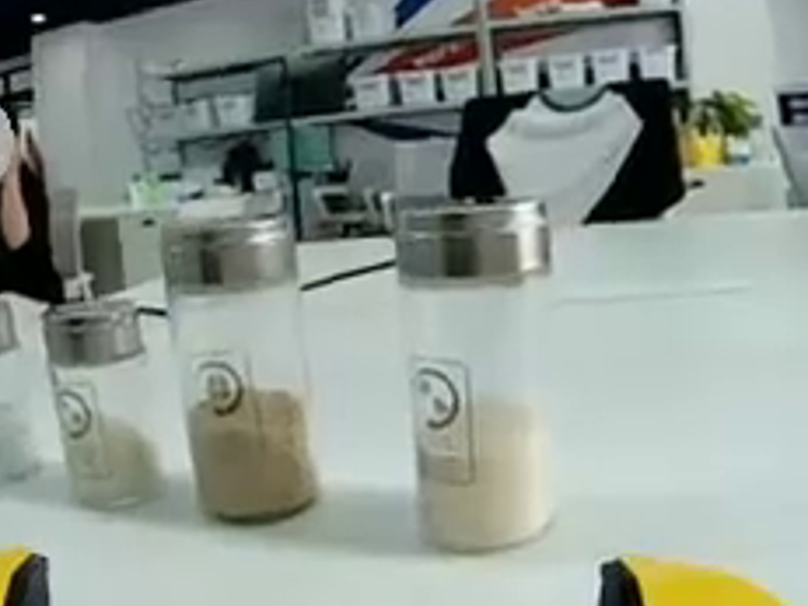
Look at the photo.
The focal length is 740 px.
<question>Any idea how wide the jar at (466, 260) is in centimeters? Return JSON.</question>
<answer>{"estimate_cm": 4.4}</answer>
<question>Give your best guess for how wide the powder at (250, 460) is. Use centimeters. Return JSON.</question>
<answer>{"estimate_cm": 4.7}</answer>
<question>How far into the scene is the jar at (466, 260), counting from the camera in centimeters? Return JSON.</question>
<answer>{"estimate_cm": 24.0}</answer>
